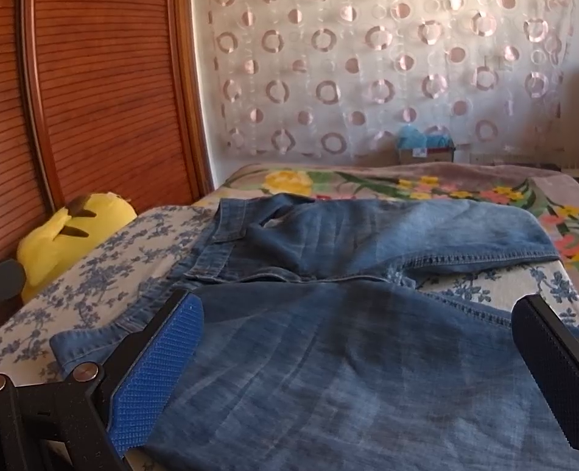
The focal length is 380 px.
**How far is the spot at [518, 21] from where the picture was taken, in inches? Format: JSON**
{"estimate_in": 60.0}

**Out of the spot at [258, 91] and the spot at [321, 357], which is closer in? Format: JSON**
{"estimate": "spot at [321, 357]"}

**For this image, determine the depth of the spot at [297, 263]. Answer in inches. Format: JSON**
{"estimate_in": 17.1}

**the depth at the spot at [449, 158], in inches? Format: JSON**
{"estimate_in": 72.6}

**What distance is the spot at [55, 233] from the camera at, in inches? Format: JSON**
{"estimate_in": 31.4}

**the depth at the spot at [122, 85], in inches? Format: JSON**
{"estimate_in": 43.6}

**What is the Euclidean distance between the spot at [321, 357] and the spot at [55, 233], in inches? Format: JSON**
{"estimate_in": 30.8}

